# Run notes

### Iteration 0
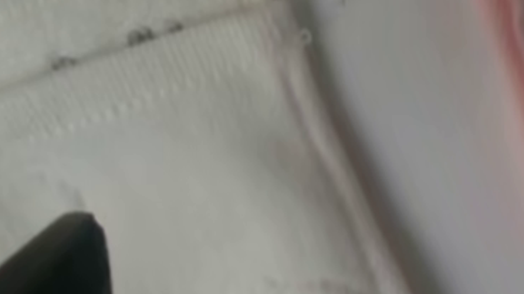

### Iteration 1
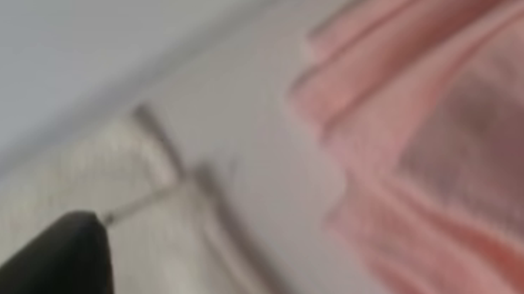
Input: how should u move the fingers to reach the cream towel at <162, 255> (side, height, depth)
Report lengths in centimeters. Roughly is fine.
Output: Left 5 centimetres / down 7 centimetres / forward 9 centimetres
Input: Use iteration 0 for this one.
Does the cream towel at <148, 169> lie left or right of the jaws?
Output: Left
